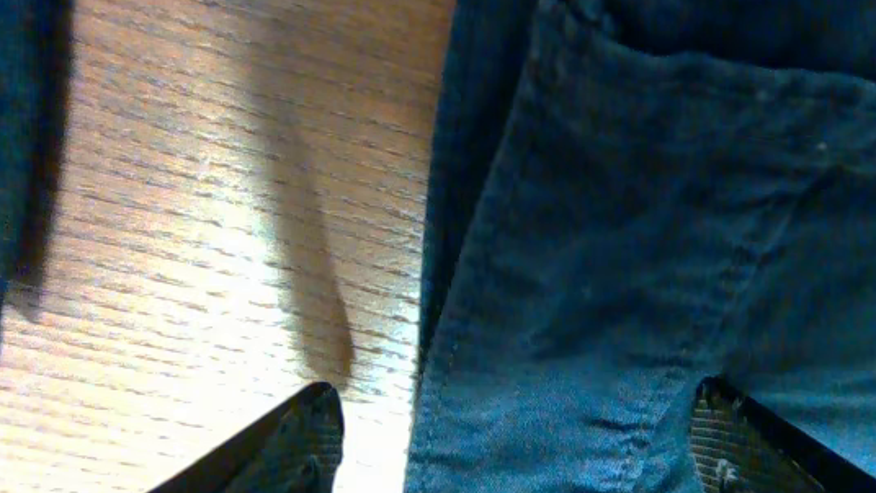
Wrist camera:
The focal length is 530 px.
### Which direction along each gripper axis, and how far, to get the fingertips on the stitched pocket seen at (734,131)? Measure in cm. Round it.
4 cm to the right / 5 cm up / 1 cm forward

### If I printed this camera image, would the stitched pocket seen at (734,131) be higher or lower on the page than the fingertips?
higher

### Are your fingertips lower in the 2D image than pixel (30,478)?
no

